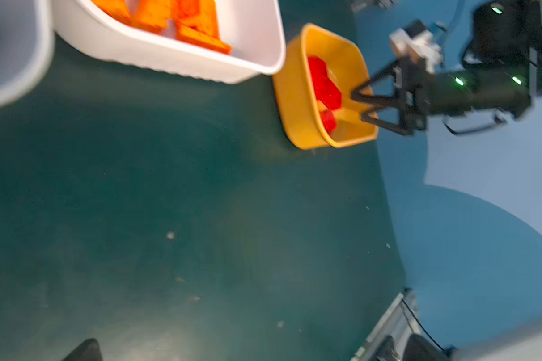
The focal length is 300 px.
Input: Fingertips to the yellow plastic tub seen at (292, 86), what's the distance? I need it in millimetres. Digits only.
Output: 344
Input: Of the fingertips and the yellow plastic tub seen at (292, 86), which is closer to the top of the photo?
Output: the yellow plastic tub seen at (292, 86)
